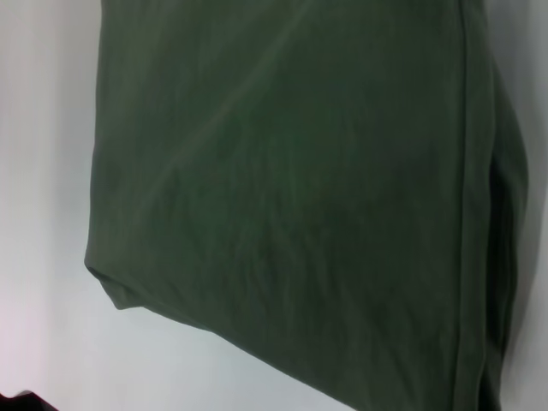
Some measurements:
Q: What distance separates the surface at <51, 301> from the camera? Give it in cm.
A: 47.5 cm
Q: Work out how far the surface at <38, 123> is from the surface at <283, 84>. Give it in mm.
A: 321 mm
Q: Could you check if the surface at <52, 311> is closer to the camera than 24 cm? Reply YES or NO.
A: NO
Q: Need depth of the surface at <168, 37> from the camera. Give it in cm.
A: 34.2 cm
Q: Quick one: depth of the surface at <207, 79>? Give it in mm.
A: 325 mm
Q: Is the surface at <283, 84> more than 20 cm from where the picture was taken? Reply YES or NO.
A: YES
